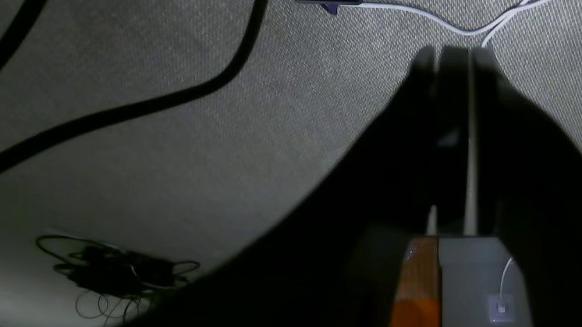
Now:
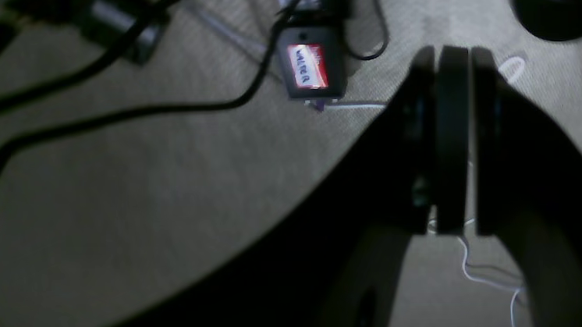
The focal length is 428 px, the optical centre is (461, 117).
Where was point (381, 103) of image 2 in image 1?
[404, 8]
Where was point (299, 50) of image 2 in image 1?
out of view
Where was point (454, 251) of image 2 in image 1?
hidden
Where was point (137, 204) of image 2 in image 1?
[136, 86]
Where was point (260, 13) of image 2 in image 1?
out of view
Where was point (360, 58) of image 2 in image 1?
out of view
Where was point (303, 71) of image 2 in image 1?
out of view
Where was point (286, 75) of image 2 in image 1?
out of view
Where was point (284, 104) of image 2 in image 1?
out of view
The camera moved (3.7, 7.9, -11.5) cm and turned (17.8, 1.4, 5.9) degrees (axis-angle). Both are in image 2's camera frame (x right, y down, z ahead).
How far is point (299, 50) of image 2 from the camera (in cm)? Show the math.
Match in image 1: out of view, so can't triangulate
Estimated depth ~ 68.4 cm
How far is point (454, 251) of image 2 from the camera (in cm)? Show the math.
Match in image 1: hidden, so can't triangulate
Estimated depth ~ 115.6 cm
